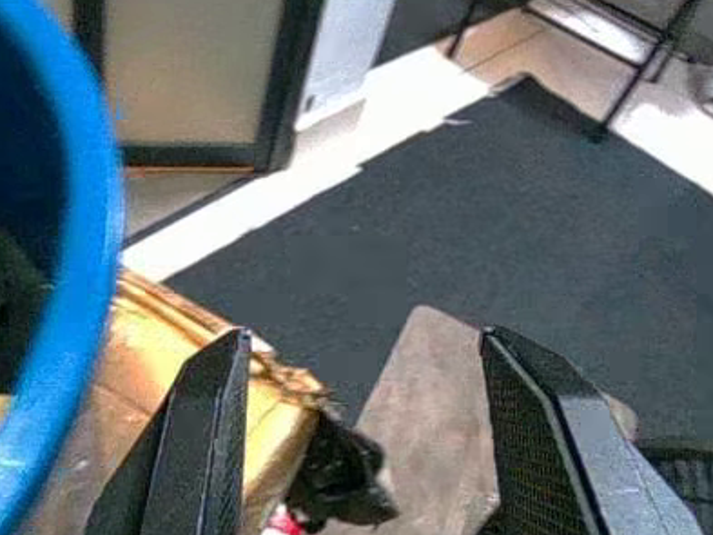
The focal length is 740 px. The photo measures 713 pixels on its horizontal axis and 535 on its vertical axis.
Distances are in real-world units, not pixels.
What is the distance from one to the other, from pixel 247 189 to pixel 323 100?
0.189m

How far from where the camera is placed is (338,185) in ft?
3.945

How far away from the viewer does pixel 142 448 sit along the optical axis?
3.22 inches

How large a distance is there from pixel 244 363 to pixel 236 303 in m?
0.919

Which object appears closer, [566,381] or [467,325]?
[566,381]

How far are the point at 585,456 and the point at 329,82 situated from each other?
3.685 feet

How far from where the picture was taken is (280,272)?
1058 millimetres

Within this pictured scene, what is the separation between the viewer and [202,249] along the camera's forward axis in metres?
1.052

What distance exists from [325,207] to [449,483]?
46.2cm

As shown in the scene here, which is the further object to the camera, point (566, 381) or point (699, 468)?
point (699, 468)

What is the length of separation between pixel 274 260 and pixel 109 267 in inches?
35.51

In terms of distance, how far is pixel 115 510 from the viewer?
0.243ft

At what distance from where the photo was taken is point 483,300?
111.8 cm

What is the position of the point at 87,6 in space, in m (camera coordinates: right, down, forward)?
(-0.343, -0.334, 0.907)

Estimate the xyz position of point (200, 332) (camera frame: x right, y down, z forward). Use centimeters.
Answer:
(-10.0, 4.1, 46.4)

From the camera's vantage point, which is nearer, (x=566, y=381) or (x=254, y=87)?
(x=566, y=381)

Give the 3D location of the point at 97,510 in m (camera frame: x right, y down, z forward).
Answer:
(-0.028, 0.026, 0.077)

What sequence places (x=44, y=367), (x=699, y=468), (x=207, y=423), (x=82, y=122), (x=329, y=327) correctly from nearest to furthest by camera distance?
1. (x=207, y=423)
2. (x=44, y=367)
3. (x=82, y=122)
4. (x=699, y=468)
5. (x=329, y=327)

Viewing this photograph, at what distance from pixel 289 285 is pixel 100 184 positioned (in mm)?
866

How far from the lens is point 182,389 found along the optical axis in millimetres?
89

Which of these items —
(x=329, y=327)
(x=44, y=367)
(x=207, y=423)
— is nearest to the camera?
(x=207, y=423)

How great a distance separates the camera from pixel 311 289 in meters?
1.055

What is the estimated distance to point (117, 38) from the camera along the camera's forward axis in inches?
37.59
